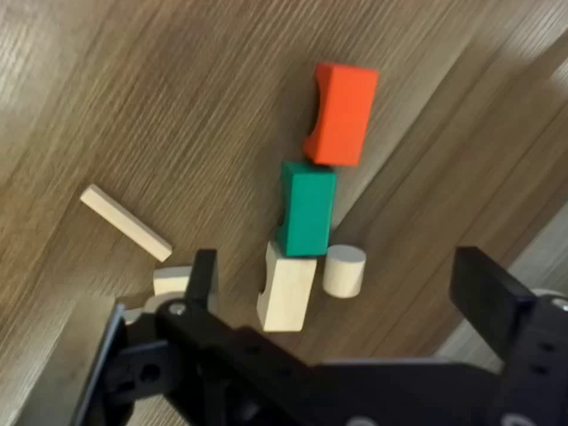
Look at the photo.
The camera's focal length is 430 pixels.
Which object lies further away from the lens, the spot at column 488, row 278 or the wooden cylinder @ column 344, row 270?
My answer is the wooden cylinder @ column 344, row 270.

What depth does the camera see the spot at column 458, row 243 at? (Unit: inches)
Its depth is about 14.7 in.

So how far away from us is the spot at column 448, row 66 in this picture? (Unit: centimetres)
About 31.0 cm from the camera.

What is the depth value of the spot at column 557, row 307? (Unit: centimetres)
It's 11.9 cm away.

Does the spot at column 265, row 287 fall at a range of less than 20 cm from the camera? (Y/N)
N

